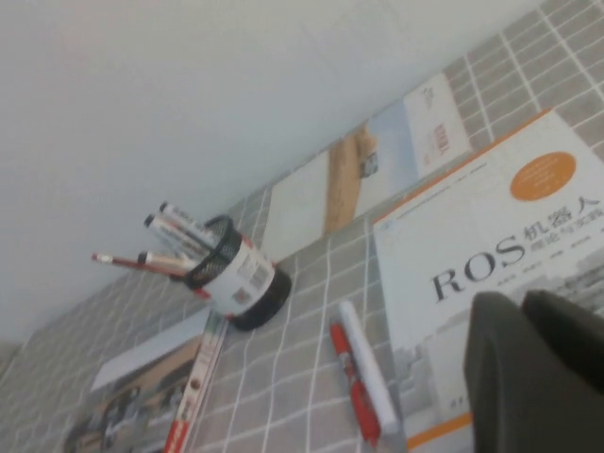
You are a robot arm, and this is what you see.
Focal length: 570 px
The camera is 11 in above the work surface.
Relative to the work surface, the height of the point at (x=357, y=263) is 0 in.
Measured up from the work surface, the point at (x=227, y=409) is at 0 in.
